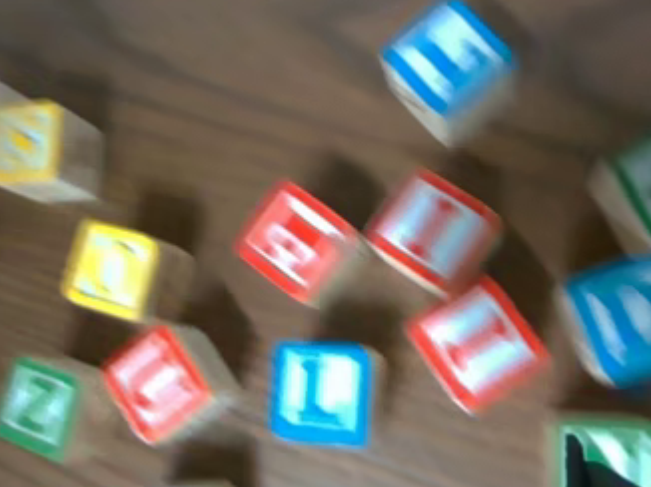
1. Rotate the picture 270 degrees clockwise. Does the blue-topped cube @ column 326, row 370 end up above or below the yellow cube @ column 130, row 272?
Above.
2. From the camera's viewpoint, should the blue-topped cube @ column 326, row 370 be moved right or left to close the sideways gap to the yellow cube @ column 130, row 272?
Left.
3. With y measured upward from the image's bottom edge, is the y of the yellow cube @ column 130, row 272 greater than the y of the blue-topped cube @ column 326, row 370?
Yes.
